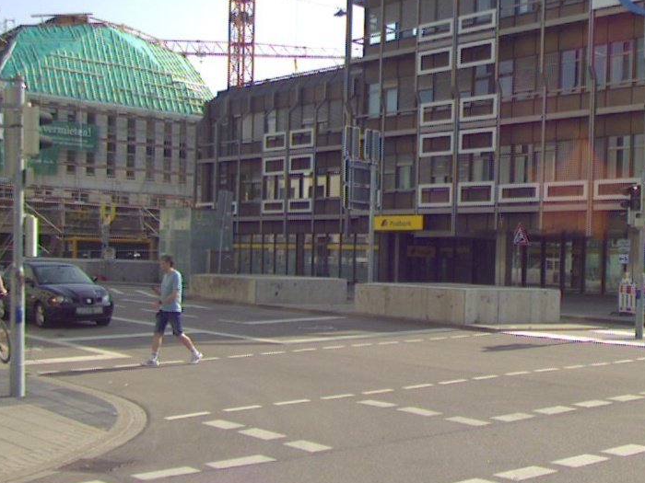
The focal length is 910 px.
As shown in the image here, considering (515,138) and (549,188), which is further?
(515,138)

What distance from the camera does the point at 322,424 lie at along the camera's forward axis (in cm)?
900

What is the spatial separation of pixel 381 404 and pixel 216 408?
185cm

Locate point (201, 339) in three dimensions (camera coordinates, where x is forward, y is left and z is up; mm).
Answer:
(17682, 2344, -1842)

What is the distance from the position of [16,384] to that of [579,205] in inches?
1295

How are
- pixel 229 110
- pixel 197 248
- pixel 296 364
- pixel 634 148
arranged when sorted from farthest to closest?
pixel 229 110, pixel 197 248, pixel 634 148, pixel 296 364

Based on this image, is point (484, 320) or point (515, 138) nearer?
point (484, 320)

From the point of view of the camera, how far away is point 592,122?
1556 inches

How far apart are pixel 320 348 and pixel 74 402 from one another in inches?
256

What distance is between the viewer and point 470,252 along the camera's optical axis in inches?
2117

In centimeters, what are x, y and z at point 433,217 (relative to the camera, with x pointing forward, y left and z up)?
(4731, -577, 119)

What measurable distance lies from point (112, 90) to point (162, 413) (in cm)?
6630

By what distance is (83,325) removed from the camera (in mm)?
20652

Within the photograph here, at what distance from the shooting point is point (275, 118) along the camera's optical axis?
60866 mm

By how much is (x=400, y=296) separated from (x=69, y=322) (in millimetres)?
7942

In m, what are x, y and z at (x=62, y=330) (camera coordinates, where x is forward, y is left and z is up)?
(19.39, 5.51, -1.84)

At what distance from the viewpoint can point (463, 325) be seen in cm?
2063

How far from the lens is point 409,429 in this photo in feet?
28.9

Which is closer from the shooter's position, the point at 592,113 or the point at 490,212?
the point at 592,113

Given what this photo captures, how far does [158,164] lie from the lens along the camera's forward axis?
74.9 m

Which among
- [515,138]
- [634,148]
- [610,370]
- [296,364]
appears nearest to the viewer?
[610,370]

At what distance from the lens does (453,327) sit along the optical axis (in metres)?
20.2

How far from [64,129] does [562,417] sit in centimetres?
6399
